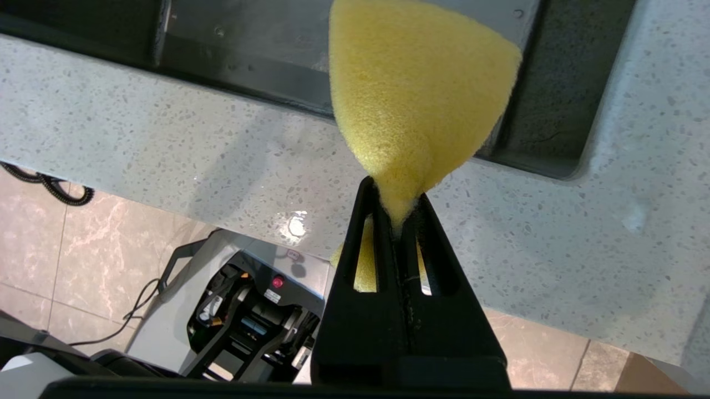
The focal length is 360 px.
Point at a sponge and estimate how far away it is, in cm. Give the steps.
Pixel: (425, 64)
Opposite edges: (335, 114), (500, 114)
Size in the image = 500 - 335 = 165 px
Real size ≈ 5.4 cm
Depth = focal length · real size / size in the image = 360 · 5.4 / 165 = 11.8 cm
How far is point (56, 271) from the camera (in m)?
1.380
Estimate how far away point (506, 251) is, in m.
0.255
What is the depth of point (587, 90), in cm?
27.4
